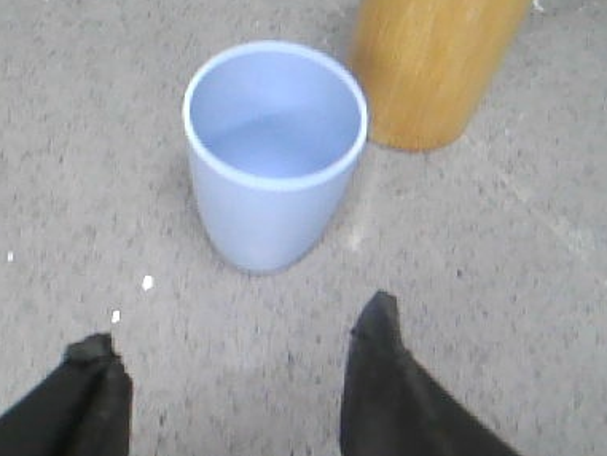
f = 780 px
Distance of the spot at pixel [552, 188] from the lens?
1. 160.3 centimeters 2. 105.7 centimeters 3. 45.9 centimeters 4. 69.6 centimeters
3. 45.9 centimeters

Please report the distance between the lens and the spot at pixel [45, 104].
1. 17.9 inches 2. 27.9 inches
1. 17.9 inches

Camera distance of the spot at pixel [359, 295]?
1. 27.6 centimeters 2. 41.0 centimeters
2. 41.0 centimeters

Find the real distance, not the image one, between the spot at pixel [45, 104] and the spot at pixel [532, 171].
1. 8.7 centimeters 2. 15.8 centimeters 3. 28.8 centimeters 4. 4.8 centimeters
3. 28.8 centimeters

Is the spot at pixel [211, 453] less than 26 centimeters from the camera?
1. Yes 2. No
2. No

